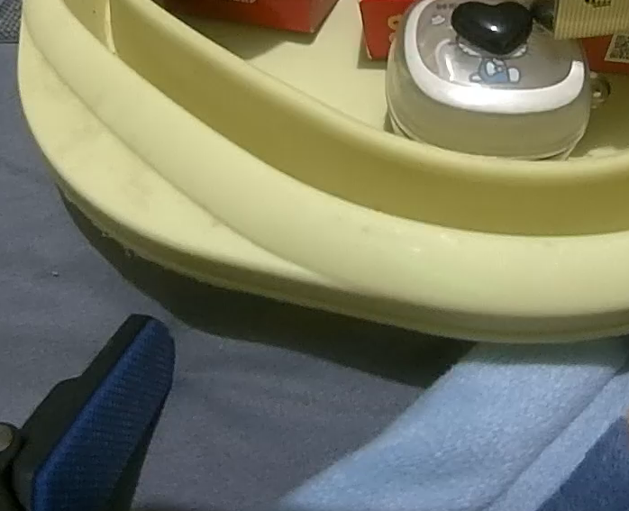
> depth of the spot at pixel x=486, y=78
Around 10.5 cm
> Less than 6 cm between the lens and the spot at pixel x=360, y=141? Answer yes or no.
No
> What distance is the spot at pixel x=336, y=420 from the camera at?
Around 11.1 cm
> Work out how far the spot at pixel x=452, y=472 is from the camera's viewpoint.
Around 9.2 cm
